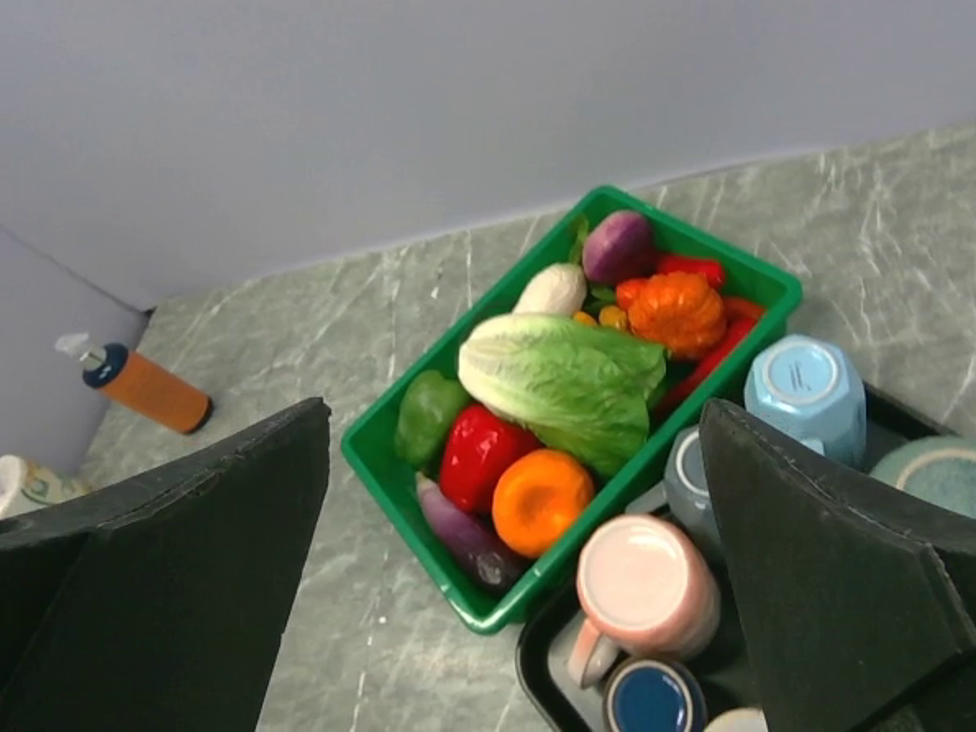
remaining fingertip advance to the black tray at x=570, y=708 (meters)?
0.009
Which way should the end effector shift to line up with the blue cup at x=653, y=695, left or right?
right
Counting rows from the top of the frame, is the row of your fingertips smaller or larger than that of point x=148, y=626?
Smaller
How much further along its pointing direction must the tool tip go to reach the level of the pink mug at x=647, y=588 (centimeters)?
5.7
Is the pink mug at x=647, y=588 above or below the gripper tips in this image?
Below
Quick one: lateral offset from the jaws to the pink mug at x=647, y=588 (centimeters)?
right by 7.4
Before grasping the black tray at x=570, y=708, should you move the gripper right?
Yes
